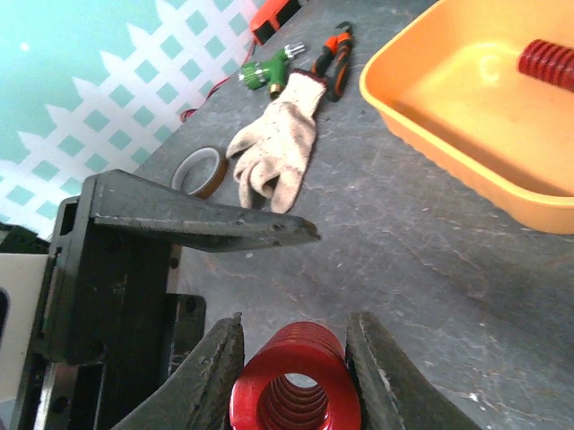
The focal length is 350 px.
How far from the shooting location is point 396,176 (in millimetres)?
336

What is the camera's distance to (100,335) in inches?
4.76

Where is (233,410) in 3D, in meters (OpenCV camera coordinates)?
(-0.012, 0.046, 0.081)

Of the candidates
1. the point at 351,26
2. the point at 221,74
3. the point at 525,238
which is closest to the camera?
the point at 525,238

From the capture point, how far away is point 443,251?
27.9 cm

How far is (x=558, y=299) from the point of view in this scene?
8.92 inches

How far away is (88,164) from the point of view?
0.612m

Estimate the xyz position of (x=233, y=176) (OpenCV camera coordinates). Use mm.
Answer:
(-67, -49, 460)

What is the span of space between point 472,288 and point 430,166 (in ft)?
0.398

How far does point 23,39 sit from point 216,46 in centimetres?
28.6

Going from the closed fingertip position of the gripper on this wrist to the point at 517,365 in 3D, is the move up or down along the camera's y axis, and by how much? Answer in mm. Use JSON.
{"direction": "down", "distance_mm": 64}

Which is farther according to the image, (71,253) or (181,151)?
(181,151)

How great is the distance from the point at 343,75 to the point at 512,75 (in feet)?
0.638

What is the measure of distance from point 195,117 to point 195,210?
526 mm

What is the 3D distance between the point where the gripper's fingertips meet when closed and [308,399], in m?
0.022

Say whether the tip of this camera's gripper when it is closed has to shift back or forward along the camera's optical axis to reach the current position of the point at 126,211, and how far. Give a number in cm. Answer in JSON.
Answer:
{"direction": "forward", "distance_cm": 2.1}

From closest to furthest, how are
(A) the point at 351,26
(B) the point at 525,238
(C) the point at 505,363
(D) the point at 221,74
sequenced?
(C) the point at 505,363 < (B) the point at 525,238 < (A) the point at 351,26 < (D) the point at 221,74

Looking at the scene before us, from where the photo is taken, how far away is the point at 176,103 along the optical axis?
0.637 meters

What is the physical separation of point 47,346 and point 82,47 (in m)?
0.552

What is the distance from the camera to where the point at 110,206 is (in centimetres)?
12.0

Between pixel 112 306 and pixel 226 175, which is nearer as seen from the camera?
pixel 112 306

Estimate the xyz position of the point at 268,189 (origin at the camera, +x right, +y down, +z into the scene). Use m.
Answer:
(-0.018, -0.027, 0.399)

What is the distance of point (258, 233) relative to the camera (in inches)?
4.08

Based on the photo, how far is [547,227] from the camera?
232mm

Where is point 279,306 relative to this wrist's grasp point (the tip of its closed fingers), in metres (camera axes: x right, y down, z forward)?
(-0.006, 0.055, 0.231)

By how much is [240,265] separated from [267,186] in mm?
95

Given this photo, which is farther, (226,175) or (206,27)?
(206,27)
